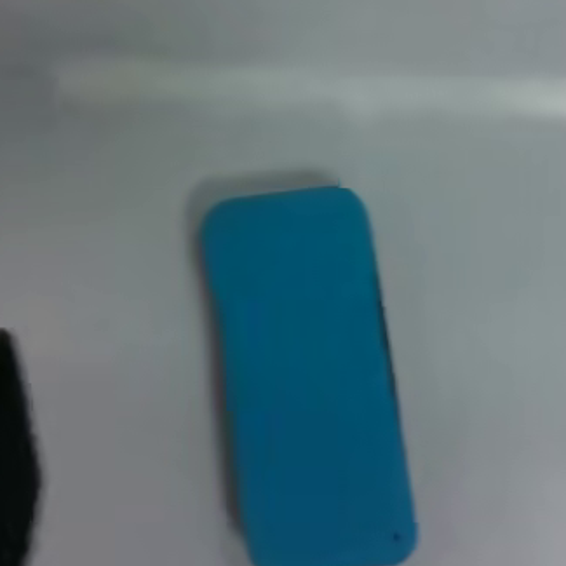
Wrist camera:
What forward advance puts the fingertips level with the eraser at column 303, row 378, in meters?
I'd say 0.163m.
